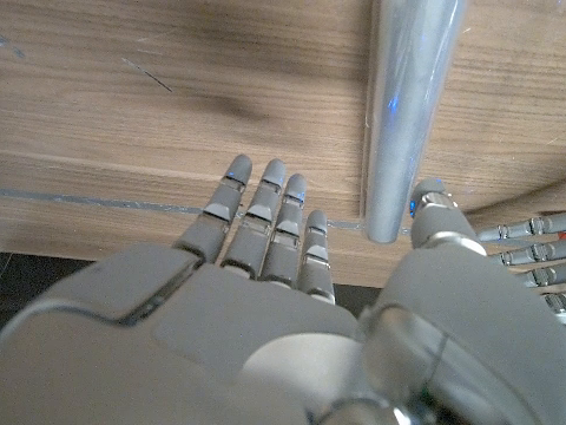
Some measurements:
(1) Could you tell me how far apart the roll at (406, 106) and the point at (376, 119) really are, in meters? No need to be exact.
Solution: 0.03 meters.
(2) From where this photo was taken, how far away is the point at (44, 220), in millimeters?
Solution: 468 millimeters.
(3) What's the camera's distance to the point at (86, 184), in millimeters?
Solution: 370 millimeters.
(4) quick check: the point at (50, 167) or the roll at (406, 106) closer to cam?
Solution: The roll at (406, 106).
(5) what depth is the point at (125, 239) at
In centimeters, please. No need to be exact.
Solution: 50 centimeters.
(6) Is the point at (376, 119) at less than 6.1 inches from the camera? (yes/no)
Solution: No.
